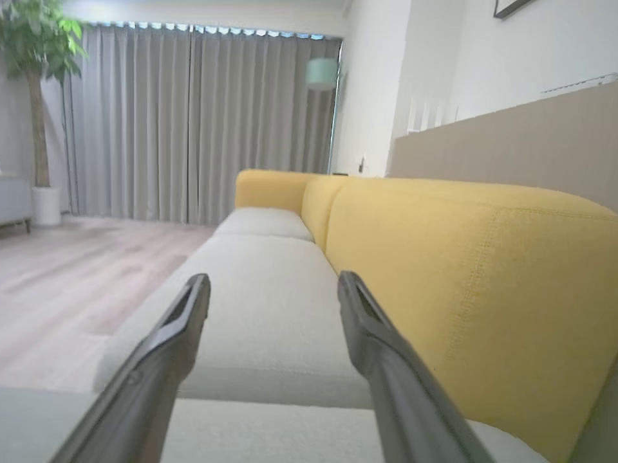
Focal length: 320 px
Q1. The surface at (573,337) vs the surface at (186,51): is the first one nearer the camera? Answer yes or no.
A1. Yes

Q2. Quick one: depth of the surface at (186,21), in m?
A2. 3.13 metres

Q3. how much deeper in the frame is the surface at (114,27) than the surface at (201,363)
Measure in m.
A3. 2.62 metres

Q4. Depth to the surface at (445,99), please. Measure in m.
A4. 1.74 metres

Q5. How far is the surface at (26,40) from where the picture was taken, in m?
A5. 2.29 metres

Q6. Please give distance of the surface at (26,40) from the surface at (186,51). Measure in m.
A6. 1.41 metres

